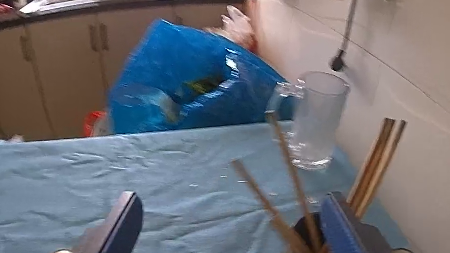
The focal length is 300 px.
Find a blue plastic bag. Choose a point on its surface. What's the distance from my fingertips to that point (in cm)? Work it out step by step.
Where the fingertips would meet: at (232, 195), depth ≈ 13.1 cm
Blue plastic bag: at (155, 93), depth ≈ 76.1 cm
Forward = object depth − fingertip depth = 76.1 − 13.1 = 63.0 cm
Right of the fingertips ≈ -20.0 cm
Down from the fingertips ≈ -9.7 cm
Straight-line distance = √(forward² + right² + down²) = √(63.0² + (-20.0)² + (-9.7)²) = 66.8 cm
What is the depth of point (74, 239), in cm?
34.4
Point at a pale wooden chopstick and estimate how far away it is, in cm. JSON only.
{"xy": [312, 230], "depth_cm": 28.8}
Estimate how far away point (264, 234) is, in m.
0.385
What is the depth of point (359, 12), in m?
0.601
